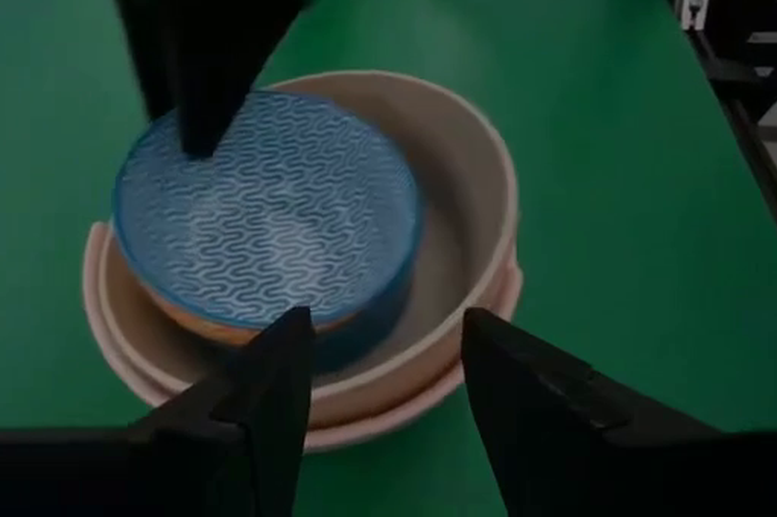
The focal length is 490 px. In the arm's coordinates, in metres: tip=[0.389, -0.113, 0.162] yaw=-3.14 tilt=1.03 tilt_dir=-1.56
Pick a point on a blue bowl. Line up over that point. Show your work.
Blue bowl: at (268, 221)
Where the gripper would land: (384, 435)
Error right in the picture ≈ -0.042 m
Error up in the picture ≈ 0.072 m
Picture right, in the arm's axes = (cos(yaw), sin(yaw)) = (cos(-3.14), sin(-3.14)) = (-1.000, -0.002)
Picture up, in the arm's axes = (-sin(yaw), cos(yaw)) = (0.002, -1.000)
Move = error right × picture right + error up × picture up = -0.042 × (-1.000, -0.002) + 0.072 × (0.002, -1.000) = (0.042, -0.072) m
New position = tip + move = (0.389, -0.113) + (0.042, -0.072) = (0.431, -0.185) m
Distance to move = √(0.042² + (-0.072)²) = 0.083 m
Lined up before moving (within 0.02 m)? 0.083 ≥ 0.02, so no
